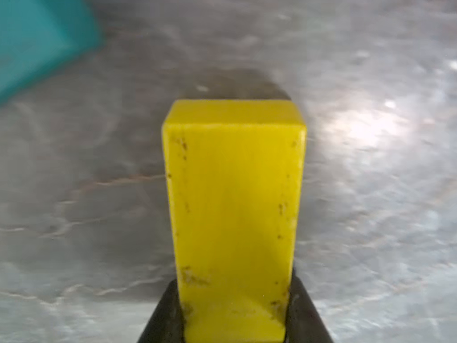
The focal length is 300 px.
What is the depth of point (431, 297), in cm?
9.9
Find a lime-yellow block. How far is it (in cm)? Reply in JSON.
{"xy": [234, 144], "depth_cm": 5.9}
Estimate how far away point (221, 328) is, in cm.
7.8
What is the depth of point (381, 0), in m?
0.062
